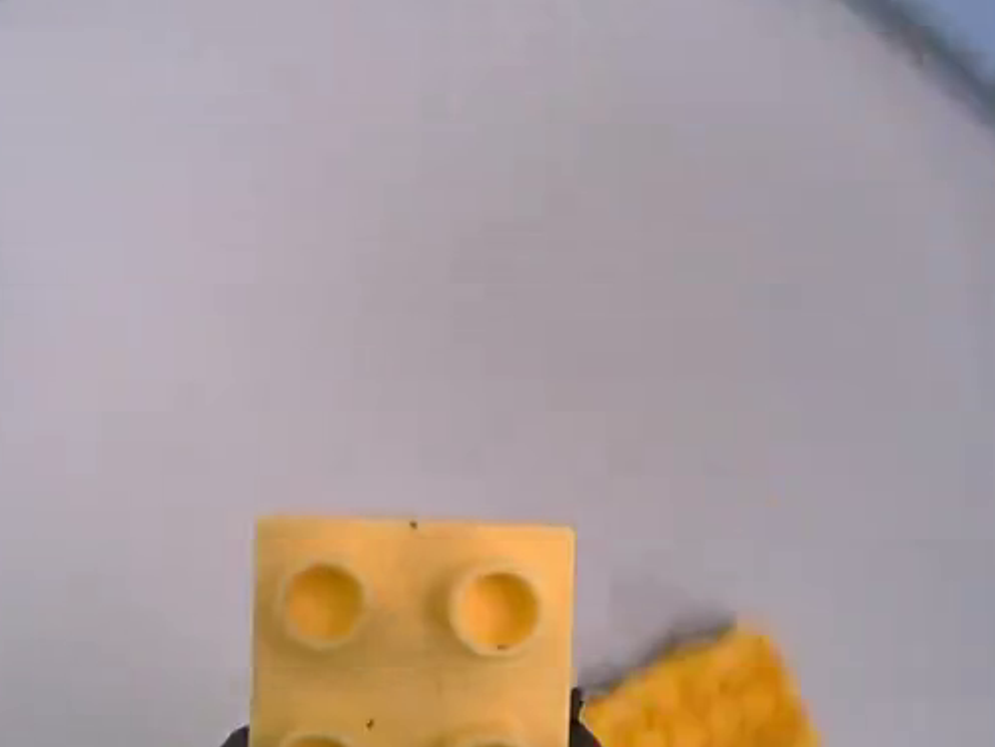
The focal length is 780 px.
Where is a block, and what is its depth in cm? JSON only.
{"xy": [414, 640], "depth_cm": 8.0}
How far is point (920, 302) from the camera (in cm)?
37.1
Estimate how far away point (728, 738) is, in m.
0.272
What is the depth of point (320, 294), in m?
0.310
